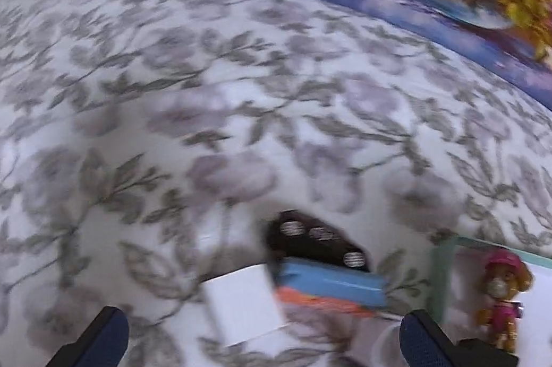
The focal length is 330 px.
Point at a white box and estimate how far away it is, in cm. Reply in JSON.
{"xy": [245, 307], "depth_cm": 18.9}
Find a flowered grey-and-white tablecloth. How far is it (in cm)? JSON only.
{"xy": [53, 137], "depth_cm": 24.8}
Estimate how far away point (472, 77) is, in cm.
32.6
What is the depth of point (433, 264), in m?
0.229
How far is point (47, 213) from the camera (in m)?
0.226
